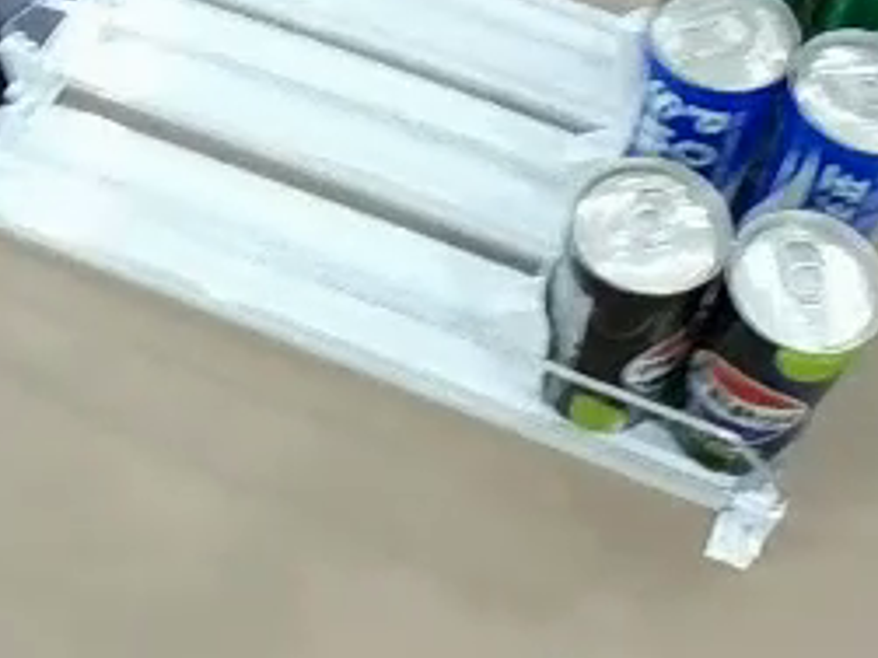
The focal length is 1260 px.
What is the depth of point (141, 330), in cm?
51.7
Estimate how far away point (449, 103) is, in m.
0.55
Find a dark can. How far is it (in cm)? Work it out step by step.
Pixel: (799, 309)
Edge pixels: (713, 318), (842, 372)
Apparent size = √((842 − 713)² + (372 − 318)²) = 140 px
Physical size ≈ 4.5 cm
Distance = focal length × physical size ÷ apparent size = 1260 × 4.5 ÷ 140 = 40.5 cm
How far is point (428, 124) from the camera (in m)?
0.55
